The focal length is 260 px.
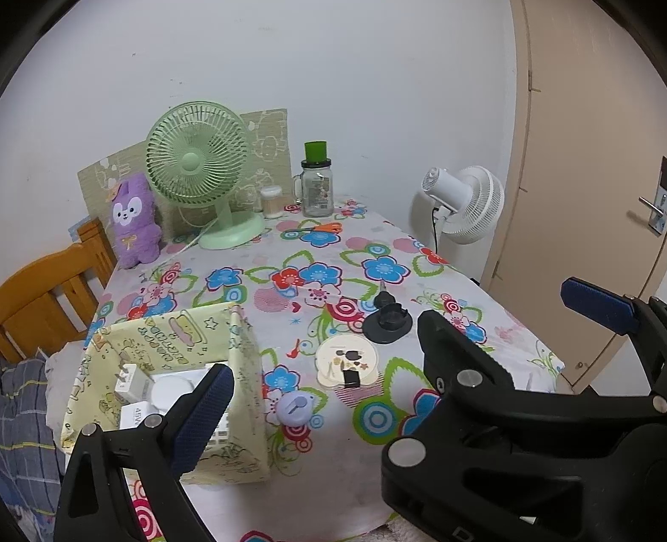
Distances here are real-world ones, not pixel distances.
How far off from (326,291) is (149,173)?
1.347ft

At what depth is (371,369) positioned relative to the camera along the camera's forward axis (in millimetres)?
274

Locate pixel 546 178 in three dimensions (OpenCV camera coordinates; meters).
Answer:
(0.938, -0.438, 0.819)

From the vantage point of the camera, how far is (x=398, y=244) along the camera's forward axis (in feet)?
1.694

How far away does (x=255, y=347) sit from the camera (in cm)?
27.0

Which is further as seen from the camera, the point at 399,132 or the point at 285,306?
the point at 399,132

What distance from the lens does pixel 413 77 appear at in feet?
2.138

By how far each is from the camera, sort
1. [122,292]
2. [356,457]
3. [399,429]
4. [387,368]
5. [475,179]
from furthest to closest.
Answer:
1. [475,179]
2. [122,292]
3. [387,368]
4. [399,429]
5. [356,457]

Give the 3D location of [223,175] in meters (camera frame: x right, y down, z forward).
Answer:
(-0.202, -0.179, 0.429)

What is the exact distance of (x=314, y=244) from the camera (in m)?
0.524

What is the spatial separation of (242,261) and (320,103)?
48.0 centimetres

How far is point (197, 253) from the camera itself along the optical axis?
20.87 inches

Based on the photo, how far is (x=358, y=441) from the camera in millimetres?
212

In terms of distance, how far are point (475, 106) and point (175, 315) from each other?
1.164 m

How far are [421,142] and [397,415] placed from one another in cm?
85.8

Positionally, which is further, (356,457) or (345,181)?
(345,181)

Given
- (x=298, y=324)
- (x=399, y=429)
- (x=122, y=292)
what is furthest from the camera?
(x=122, y=292)

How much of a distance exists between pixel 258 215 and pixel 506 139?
3.766 feet

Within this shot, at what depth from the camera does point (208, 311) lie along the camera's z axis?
0.237 meters

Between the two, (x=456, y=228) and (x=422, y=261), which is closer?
(x=422, y=261)

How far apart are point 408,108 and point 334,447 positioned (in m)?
0.898

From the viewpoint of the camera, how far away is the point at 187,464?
6.1 cm

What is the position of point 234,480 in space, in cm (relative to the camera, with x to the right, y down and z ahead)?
(-8.5, 17.4, 15.6)
